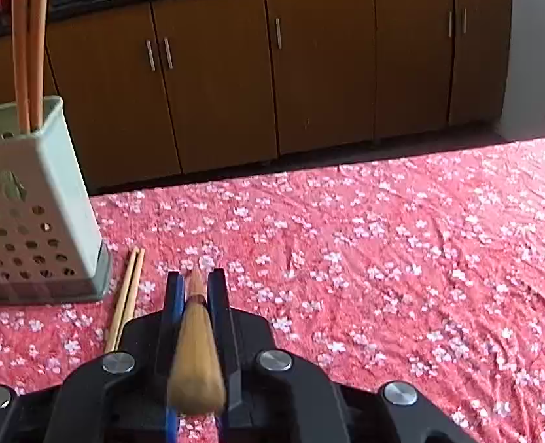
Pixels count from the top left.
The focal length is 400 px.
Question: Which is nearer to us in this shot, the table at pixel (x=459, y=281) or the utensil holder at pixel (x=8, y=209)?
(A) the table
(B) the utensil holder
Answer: B

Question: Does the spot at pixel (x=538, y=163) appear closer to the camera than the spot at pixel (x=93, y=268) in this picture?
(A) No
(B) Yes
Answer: A

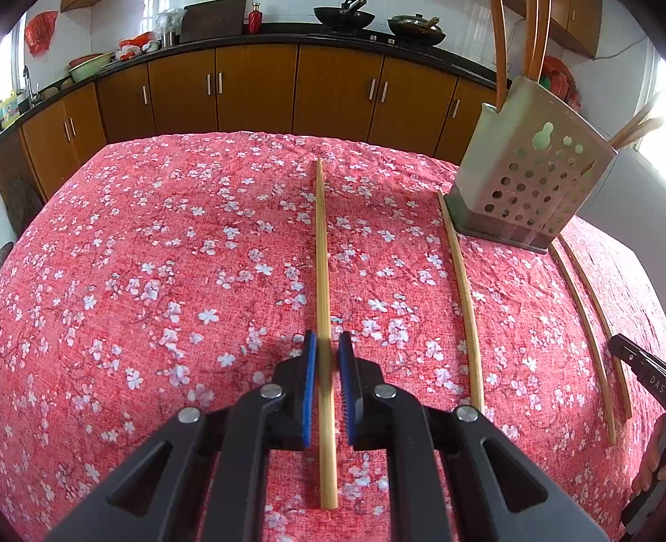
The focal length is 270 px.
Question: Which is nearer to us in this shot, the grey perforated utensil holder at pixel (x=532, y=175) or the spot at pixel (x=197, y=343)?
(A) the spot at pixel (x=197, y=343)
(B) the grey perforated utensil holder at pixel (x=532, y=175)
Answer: A

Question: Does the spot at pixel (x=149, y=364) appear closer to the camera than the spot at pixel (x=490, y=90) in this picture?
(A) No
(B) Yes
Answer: B

